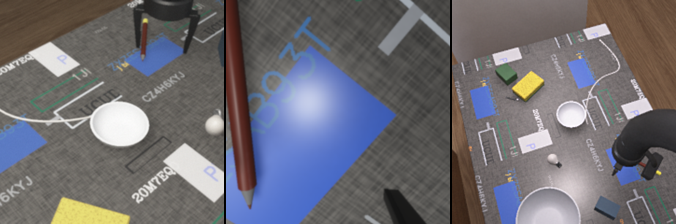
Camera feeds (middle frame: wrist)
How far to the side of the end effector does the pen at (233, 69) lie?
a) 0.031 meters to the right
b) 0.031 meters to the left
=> b
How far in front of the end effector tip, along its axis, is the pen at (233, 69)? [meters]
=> 0.005 meters
